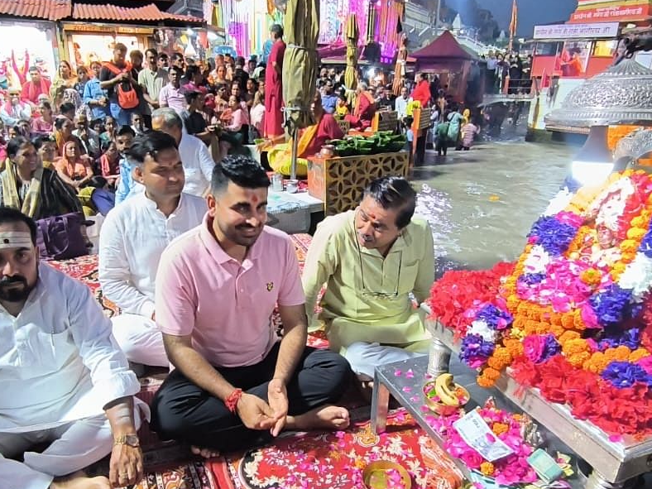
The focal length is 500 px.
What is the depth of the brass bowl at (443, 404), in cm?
246.5
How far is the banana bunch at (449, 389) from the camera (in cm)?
246.7
